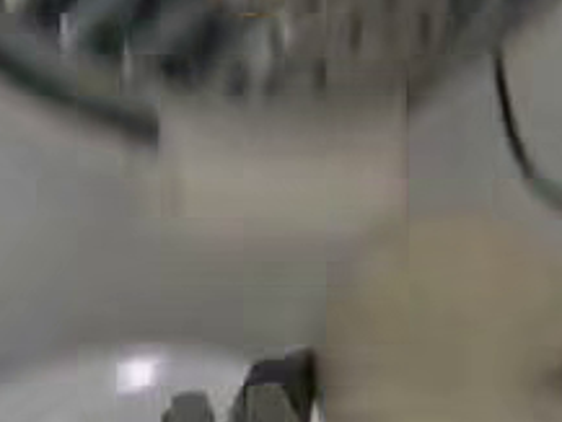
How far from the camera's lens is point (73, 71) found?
31.3cm

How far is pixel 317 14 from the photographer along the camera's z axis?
35.4cm

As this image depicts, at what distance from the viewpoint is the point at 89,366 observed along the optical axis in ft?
1.437

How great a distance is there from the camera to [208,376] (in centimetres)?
45.0

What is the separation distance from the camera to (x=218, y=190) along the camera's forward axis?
0.294 metres

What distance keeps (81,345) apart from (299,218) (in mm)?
208

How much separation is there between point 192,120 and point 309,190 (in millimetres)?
45

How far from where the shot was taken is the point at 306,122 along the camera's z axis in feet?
0.951

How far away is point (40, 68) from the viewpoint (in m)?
0.311

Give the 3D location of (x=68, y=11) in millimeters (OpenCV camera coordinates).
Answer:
(-78, -75, 331)

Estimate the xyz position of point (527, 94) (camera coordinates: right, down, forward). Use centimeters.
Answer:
(16.0, -7.6, 53.6)

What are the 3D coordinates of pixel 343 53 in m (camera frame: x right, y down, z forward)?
(0.027, -0.066, 0.355)

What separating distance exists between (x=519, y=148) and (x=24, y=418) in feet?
1.049

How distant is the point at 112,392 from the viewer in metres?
0.444

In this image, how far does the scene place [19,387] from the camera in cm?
43.1

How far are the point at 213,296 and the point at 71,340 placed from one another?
0.246 feet
